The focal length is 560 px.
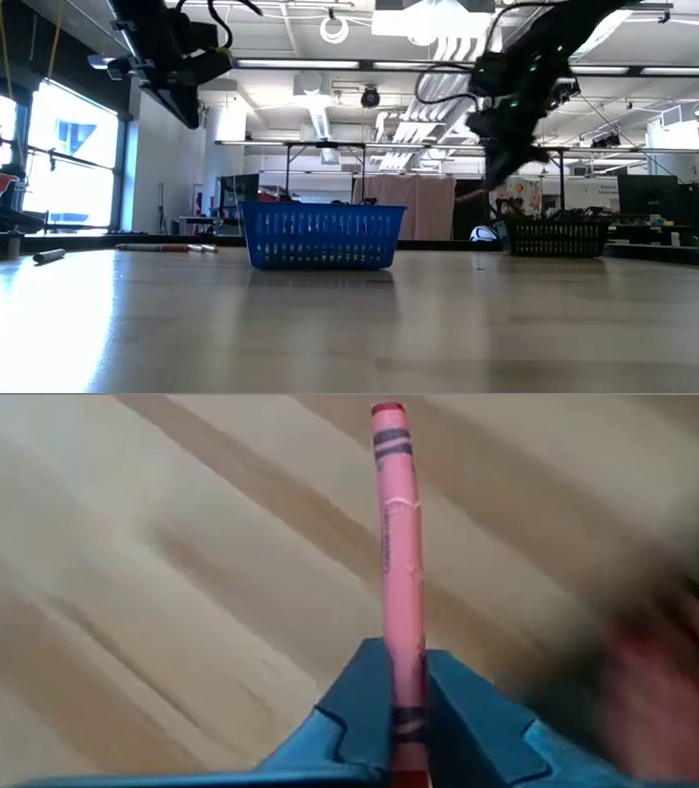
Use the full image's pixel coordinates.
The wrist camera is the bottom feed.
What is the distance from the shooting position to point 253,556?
0.760ft

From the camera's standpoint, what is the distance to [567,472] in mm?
207

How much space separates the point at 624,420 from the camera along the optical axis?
204mm

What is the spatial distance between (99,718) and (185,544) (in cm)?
8.4

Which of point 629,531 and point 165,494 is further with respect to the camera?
point 165,494

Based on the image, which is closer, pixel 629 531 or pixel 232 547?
pixel 629 531

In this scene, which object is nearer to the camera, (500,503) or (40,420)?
(500,503)

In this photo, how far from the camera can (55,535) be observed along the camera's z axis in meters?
0.250

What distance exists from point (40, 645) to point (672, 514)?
0.876ft

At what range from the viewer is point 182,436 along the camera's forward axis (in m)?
0.239

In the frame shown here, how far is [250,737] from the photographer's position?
0.231 metres

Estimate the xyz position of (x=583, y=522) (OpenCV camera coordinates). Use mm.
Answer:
(89, -26, 206)

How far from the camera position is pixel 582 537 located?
20.6cm

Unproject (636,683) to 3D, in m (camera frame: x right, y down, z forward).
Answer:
(0.104, 0.033, 0.197)

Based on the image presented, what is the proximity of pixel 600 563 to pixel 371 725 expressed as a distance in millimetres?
163

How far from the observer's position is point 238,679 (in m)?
0.232

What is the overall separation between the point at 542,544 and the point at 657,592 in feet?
0.146

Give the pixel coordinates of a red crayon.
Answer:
[397,560]
